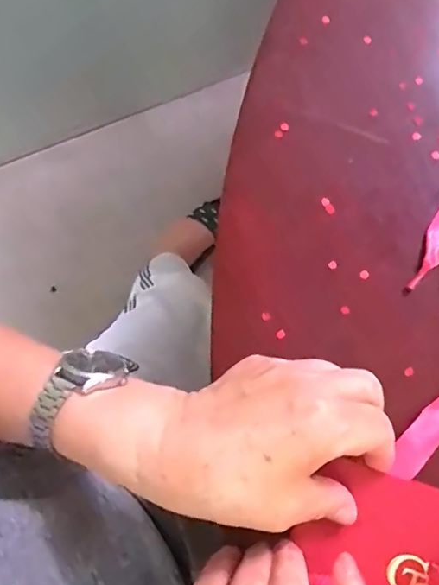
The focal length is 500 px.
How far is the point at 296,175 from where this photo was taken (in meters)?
0.33

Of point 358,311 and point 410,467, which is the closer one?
point 410,467

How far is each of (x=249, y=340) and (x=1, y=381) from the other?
0.13 meters

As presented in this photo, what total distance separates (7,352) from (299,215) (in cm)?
18.5

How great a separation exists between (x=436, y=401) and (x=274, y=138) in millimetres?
198

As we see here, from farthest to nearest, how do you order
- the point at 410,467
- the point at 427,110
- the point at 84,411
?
1. the point at 427,110
2. the point at 410,467
3. the point at 84,411

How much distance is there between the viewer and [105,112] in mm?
1235

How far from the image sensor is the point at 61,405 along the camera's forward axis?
0.23 metres

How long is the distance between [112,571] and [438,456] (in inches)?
7.89

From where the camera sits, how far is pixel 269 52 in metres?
0.36

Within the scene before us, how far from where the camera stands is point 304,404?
8.51 inches

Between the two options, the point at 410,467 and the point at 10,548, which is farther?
the point at 410,467

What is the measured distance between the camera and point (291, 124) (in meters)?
0.34

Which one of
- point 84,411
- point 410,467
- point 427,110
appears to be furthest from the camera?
point 427,110

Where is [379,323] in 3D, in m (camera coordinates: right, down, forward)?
(0.100, 0.019, 0.297)

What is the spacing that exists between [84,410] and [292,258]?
6.02 inches

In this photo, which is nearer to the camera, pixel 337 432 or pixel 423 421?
pixel 337 432

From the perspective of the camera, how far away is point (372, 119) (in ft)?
1.11

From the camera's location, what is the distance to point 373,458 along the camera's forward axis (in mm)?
241

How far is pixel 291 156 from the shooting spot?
333mm

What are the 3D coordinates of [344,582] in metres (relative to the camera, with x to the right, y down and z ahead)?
(0.058, 0.135, 0.214)

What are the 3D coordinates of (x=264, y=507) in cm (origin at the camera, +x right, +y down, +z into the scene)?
(2.0, 9.5, 21.1)

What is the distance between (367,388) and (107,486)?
177mm
